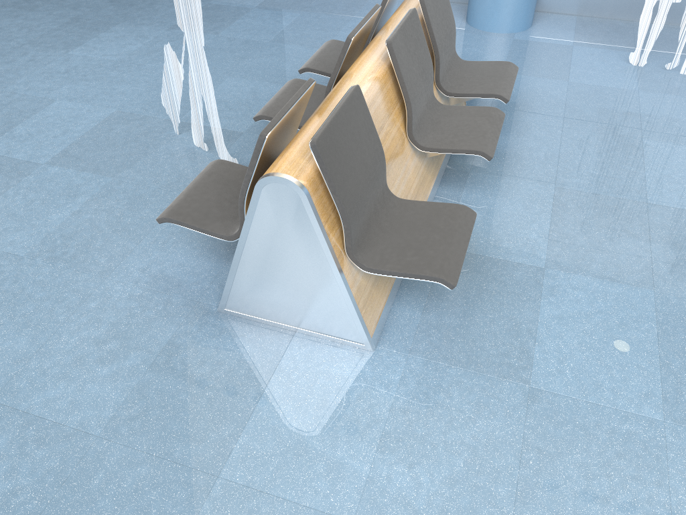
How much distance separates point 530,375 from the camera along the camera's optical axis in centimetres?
239

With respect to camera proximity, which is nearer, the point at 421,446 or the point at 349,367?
the point at 421,446

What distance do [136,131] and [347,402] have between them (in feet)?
8.28

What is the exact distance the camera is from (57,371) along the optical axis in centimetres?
241

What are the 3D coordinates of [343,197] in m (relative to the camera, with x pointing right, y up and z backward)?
(0.00, 0.22, -2.17)

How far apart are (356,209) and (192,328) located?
919 mm

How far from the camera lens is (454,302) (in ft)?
8.86

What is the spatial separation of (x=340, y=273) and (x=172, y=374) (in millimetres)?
805

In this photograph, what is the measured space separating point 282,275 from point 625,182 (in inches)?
87.0

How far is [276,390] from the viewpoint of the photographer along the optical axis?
2.34m

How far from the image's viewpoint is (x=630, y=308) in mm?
2667

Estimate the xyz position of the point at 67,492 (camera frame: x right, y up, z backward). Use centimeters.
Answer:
(-94, -80, -202)

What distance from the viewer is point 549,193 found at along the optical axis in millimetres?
3352

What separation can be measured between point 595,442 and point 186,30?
9.06ft

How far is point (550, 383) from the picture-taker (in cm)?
236

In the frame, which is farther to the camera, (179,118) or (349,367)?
(179,118)

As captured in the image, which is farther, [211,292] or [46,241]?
[46,241]

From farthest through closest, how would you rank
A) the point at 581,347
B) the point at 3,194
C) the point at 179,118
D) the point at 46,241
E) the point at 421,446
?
the point at 179,118 > the point at 3,194 > the point at 46,241 > the point at 581,347 > the point at 421,446

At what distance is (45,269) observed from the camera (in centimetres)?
288

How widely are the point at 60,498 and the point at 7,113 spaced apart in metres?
3.08

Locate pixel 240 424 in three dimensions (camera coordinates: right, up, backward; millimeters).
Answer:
(-382, -624, -2219)

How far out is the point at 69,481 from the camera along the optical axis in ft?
6.73

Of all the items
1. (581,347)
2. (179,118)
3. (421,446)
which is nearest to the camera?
(421,446)
